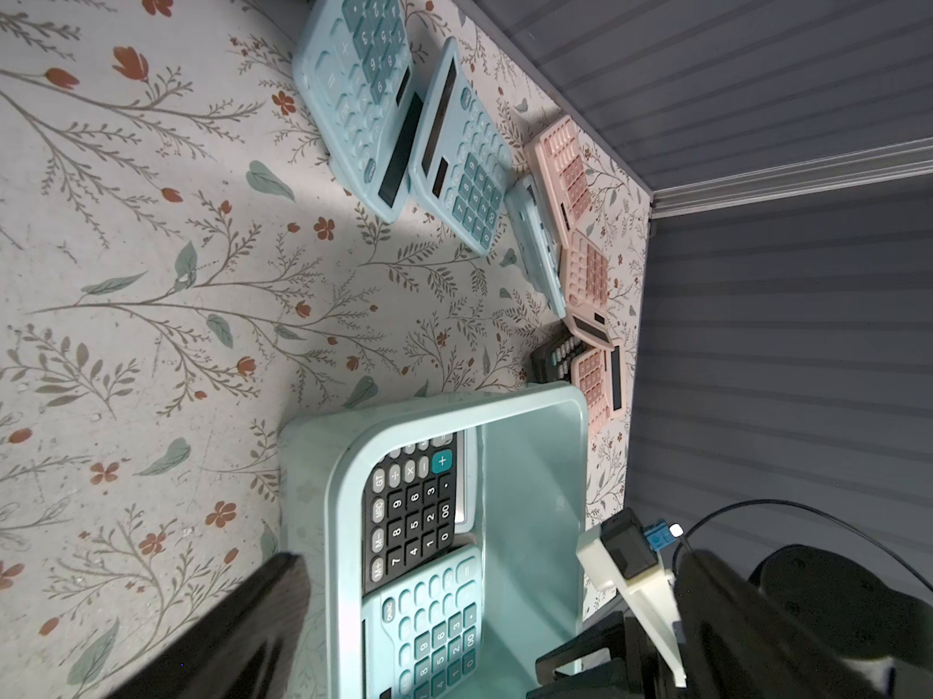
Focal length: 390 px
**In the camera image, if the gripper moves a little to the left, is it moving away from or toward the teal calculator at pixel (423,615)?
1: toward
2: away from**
1

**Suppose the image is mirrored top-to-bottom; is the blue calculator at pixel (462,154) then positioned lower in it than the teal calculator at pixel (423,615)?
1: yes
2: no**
1

